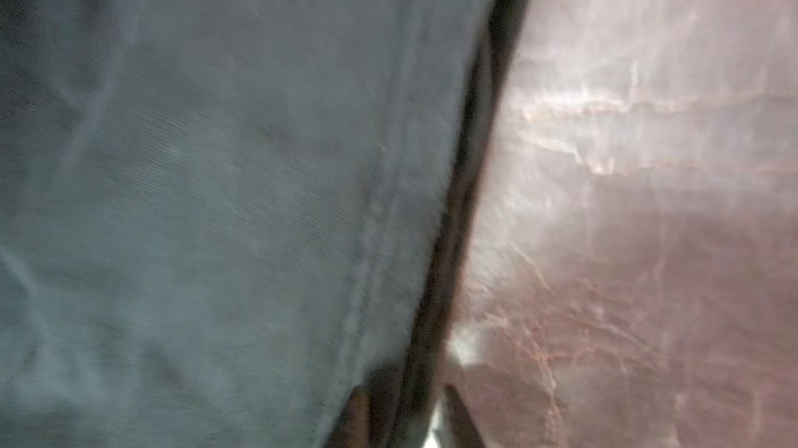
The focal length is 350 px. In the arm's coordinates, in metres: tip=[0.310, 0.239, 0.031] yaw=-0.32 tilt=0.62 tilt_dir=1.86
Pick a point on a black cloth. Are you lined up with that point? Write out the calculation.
Black cloth: at (187, 83)
Where the gripper would land if lowered straight down: (409, 388)
Error right in the image ≈ -0.066 m
Error up in the image ≈ 0.089 m
Image right, in the arm's axes = (cos(yaw), sin(yaw)) = (cos(-0.32), sin(-0.32)) = (0.949, -0.315)
Image up, in the arm's axes = (-sin(yaw), cos(yaw)) = (0.315, 0.949)
Move = error right * image right + error up * image up = -0.066 * (0.949, -0.315) + 0.089 * (0.315, 0.949) = (-0.035, 0.105) m
Goal = tip + move = (0.310, 0.239) + (-0.035, 0.105) = (0.275, 0.344) m
Distance to move = sqrt((-0.035)^2 + 0.105^2) = 0.111 m
Lined up (within 0.02 m)? 0.111 >= 0.02, so no
